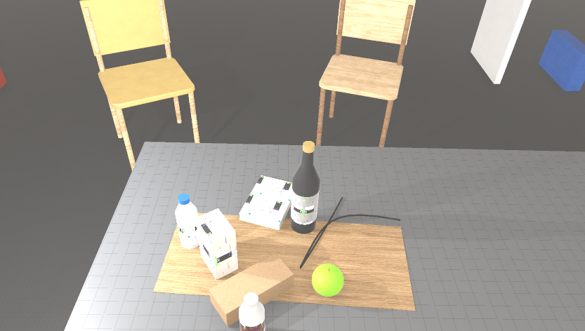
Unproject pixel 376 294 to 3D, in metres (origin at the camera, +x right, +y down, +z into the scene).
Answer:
(0.216, 0.336, 1.133)

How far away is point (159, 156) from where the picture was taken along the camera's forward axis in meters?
1.54

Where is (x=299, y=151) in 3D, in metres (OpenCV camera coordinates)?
(0.025, -0.049, 1.590)

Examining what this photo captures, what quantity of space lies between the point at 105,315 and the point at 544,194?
1.38 m

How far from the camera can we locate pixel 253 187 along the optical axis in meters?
1.44

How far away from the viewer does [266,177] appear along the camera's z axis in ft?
4.71

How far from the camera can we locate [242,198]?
139.5 centimetres

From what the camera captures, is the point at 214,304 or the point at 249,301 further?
the point at 214,304

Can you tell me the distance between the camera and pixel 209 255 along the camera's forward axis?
1.12 metres

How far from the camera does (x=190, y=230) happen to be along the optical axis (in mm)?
1183

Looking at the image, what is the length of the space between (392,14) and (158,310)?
6.761 feet

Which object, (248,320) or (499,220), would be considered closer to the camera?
(248,320)

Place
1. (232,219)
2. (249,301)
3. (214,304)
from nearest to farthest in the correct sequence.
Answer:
(249,301), (214,304), (232,219)

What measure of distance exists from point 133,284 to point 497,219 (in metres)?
1.08

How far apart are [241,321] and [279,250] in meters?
0.31

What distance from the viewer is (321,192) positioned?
4.682 ft

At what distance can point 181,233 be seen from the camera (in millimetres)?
1195

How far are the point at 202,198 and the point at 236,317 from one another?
453mm

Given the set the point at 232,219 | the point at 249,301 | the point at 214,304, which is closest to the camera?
the point at 249,301

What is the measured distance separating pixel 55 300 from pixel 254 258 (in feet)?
3.77

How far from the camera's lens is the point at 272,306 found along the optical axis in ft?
3.61

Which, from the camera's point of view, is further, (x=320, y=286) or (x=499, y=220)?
(x=499, y=220)

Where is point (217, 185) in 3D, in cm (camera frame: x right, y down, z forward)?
(-24.7, 6.6, 143.7)
